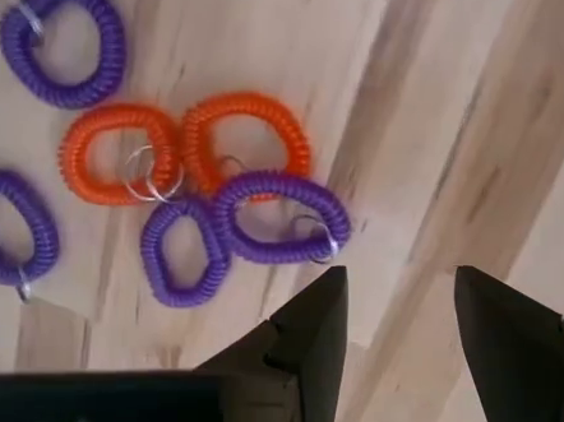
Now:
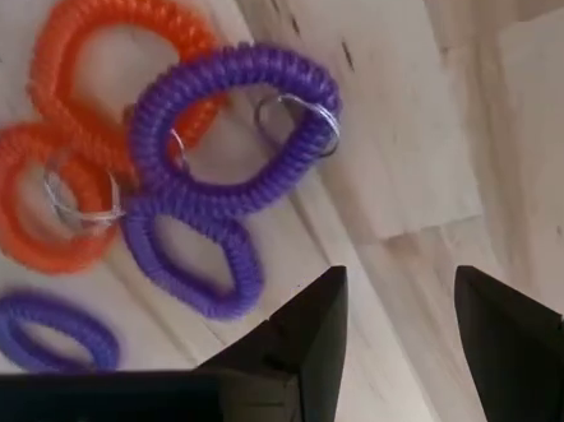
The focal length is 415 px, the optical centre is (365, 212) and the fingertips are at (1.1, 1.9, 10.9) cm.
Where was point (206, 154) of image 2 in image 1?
[249, 209]
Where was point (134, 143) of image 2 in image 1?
[222, 192]
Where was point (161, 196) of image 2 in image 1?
[205, 213]
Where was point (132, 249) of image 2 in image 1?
[148, 220]
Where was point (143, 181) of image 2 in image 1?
[203, 198]
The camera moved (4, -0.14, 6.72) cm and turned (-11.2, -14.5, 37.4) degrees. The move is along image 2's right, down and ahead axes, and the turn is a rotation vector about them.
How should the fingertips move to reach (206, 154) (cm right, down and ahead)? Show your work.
In image 1: (249, 209)
Lens distortion: small
Corrected for the turn = (249, 209) rotated by (11.2, 14.5, -37.4) degrees = (346, 171)
Disparity in x = 346 − 206 = 140 px
Pixels from centre = 346 − 365 = -19 px
Depth = (focal length × move right − pixels from centre × move ahead) ÷ disparity = (415 × 4 − (-19) × 6.72) ÷ 140 = (1660 − (-127.68)) ÷ 140 = 1787.68 ÷ 140 = 12.8 cm
Right of the camera = (x − centre x) × depth ÷ focal length = (206 − 365) × 12.8 ÷ 415 = -4.9 cm
Down from the camera = (y − centre y) × depth ÷ focal length = (154 − 212) × 12.8 ÷ 415 = -1.8 cm
Offset = (right, down, depth) − fingertips = (-4.9, -1.8, 12.8) − (1.1, 1.9, 10.9) = (-6.0, -3.7, 1.9) cm
Is that point where the fingertips would close? no
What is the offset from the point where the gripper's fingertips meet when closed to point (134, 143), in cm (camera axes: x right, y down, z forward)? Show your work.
In image 1: (222, 192)
Lens distortion: small
Corrected for the turn = (222, 192) rotated by (11.2, 14.5, -37.4) degrees = (316, 173)
Disparity in x = 316 − 134 = 182 px
Pixels from centre = 316 − 365 = -49 px
Depth = (focal length × move right − pixels from centre × move ahead) ÷ disparity = (415 × 4 − (-49) × 6.72) ÷ 182 = (1660 − (-329.28)) ÷ 182 = 1989.28 ÷ 182 = 10.9 cm
Right of the camera = (x − centre x) × depth ÷ focal length = (134 − 365) × 10.9 ÷ 415 = -6.1 cm
Down from the camera = (y − centre y) × depth ÷ focal length = (143 − 212) × 10.9 ÷ 415 = -1.8 cm
Offset = (right, down, depth) − fingertips = (-6.1, -1.8, 10.9) − (1.1, 1.9, 10.9) = (-7.2, -3.7, 0.0) cm
Is that point where the fingertips would close? no
